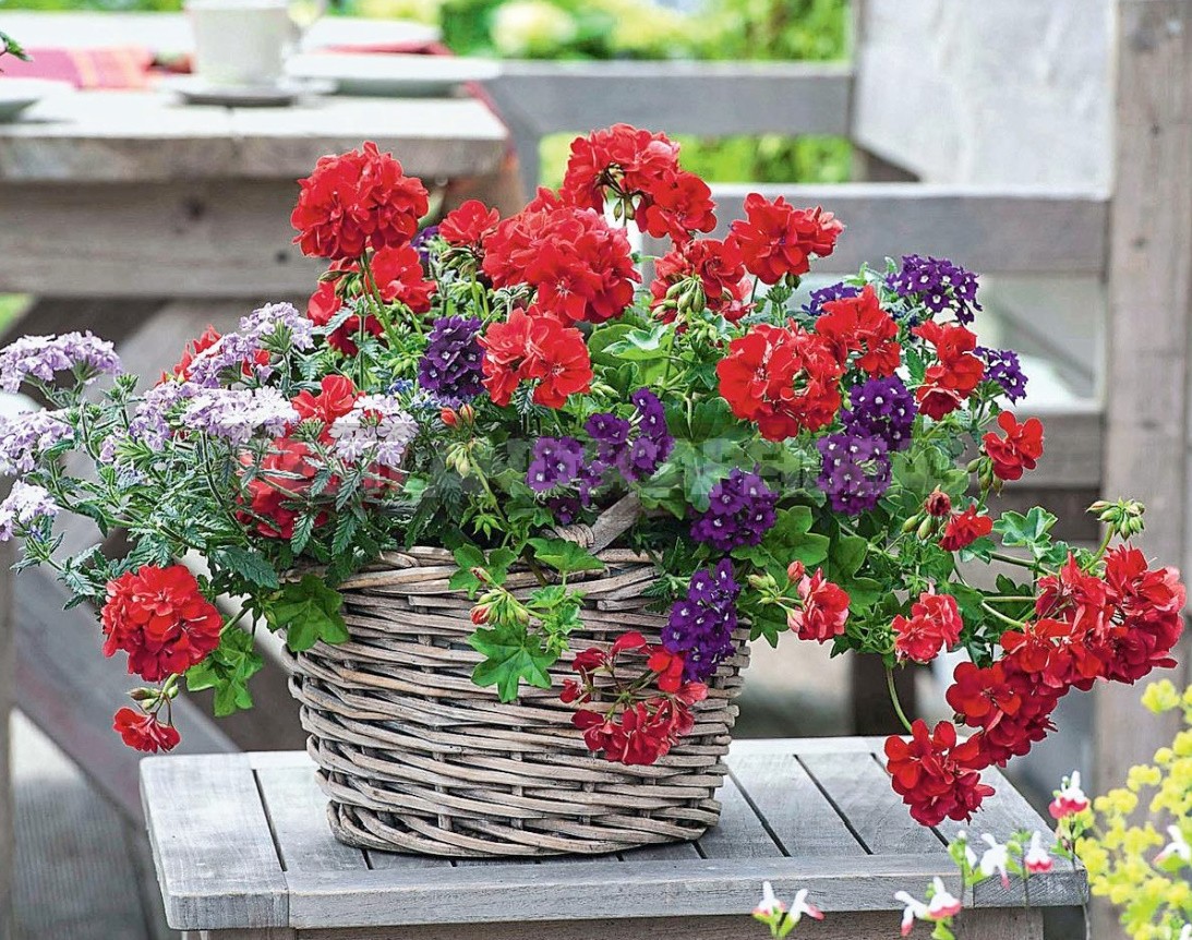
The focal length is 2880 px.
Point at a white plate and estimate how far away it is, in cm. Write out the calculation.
Pixel: (392, 72)
Endpoints: (286, 69), (496, 74)
Span in the image = √((496 − 286)² + (74 − 69)²) = 210 px
Real span ≈ 24.4 cm
Distance from the camera = focal length × real span / span in the image = 2880 × 24.4 / 210 = 334.6 cm
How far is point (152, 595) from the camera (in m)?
1.695
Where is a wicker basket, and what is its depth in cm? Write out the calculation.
Pixel: (484, 745)
Endpoints: (291, 684), (720, 776)
Span in the image = √((720 − 291)² + (776 − 684)²) = 439 px
Real span ≈ 27.4 cm
Distance from the camera = focal length × real span / span in the image = 2880 × 27.4 / 439 = 179.8 cm
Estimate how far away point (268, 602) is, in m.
1.769
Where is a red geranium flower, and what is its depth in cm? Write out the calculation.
Pixel: (564, 260)
Endpoints: (495, 230), (631, 290)
Span in the image = √((631 − 495)² + (290 − 230)²) = 149 px
Real span ≈ 9.1 cm
Distance from the camera = focal length × real span / span in the image = 2880 × 9.1 / 149 = 175.9 cm
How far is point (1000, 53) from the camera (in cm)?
389.5
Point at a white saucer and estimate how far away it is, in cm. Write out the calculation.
Pixel: (244, 92)
Endpoints: (163, 86), (333, 91)
Span in the image = √((333 − 163)² + (91 − 86)²) = 170 px
Real span ≈ 18.4 cm
Distance from the camera = focal length × real span / span in the image = 2880 × 18.4 / 170 = 311.7 cm
